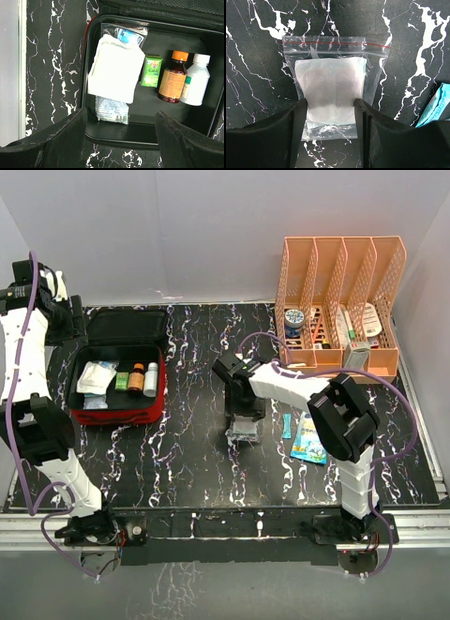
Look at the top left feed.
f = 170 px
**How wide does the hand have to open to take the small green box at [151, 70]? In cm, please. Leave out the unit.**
3.6

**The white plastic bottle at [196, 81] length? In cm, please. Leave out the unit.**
9.8

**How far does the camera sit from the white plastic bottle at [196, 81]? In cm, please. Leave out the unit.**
32.5

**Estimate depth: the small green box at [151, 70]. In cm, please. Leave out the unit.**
33.1

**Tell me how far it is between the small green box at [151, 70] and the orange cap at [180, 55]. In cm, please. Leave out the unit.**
6.1

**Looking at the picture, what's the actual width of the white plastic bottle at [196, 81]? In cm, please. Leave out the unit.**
4.0

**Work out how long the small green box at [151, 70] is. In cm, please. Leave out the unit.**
6.4

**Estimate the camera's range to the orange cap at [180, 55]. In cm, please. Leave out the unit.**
31.6

